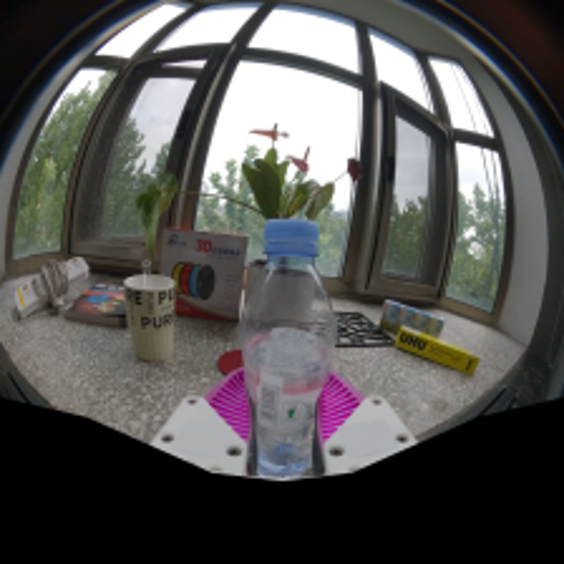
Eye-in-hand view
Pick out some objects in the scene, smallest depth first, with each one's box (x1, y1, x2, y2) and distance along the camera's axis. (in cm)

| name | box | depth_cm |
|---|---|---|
| white power strip | [322, 398, 418, 476] | 6.8 |
| white power strip | [151, 395, 247, 476] | 6.9 |
| white paper cup | [123, 274, 174, 363] | 27.5 |
| red round object | [217, 350, 244, 375] | 36.2 |
| green potted plant | [136, 174, 179, 274] | 40.5 |
| green potted plant | [199, 123, 360, 287] | 43.9 |
| yellow glue box | [395, 327, 478, 375] | 45.6 |
| red round object | [179, 262, 194, 297] | 48.6 |
| 3D filament box | [161, 229, 247, 320] | 49.2 |
| black plastic grid | [335, 312, 393, 347] | 57.6 |
| small blue box | [380, 300, 443, 337] | 59.7 |

